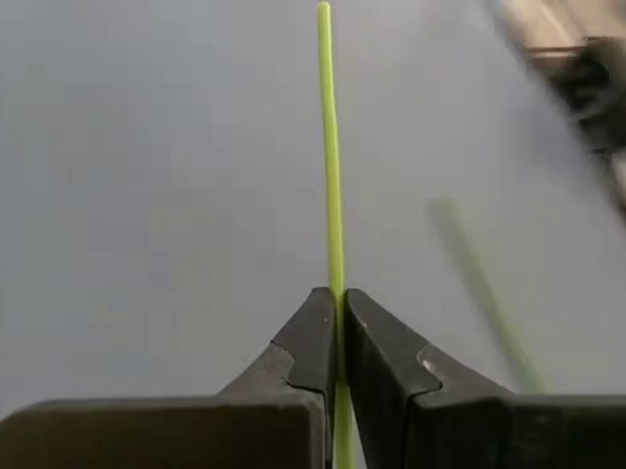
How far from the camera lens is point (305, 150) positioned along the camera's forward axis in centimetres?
26.0

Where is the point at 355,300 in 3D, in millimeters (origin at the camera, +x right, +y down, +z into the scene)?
(10, 15, 99)

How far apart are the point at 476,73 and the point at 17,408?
0.356 m

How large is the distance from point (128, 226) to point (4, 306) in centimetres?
6.5

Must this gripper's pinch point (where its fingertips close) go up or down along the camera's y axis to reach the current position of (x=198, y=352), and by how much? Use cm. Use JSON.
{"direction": "down", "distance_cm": 3.5}

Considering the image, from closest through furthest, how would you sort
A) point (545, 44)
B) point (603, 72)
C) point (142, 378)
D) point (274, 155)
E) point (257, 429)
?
point (257, 429) → point (142, 378) → point (274, 155) → point (603, 72) → point (545, 44)

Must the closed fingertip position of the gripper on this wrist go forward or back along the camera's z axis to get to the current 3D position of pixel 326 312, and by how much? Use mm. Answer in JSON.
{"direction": "back", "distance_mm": 19}

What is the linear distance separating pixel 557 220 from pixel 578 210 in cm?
2.2

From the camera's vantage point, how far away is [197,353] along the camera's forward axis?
0.641 feet

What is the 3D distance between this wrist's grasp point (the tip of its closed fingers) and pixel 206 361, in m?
0.110

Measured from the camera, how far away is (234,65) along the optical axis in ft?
0.909

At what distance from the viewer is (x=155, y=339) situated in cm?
19.4

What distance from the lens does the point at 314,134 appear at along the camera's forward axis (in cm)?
26.8

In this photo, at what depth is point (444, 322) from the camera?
232 mm

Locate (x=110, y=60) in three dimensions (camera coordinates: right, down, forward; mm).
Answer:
(-126, -108, 256)

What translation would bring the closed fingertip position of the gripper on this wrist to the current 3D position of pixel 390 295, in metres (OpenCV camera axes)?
(0.035, 0.013, 0.122)

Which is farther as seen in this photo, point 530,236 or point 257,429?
point 530,236

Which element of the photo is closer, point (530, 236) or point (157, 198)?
point (157, 198)

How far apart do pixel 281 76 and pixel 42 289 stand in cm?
19.1

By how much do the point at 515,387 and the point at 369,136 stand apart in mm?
170

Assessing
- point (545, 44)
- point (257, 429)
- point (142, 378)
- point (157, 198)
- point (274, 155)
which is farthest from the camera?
point (545, 44)

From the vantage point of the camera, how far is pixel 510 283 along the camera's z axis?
0.831 feet

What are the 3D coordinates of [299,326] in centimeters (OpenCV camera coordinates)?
(-0.3, 1.8, 8.3)

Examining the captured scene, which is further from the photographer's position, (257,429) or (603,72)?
(603,72)

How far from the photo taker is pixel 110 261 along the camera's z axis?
0.670ft

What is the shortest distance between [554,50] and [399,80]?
0.529ft

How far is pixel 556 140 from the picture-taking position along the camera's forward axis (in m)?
0.318
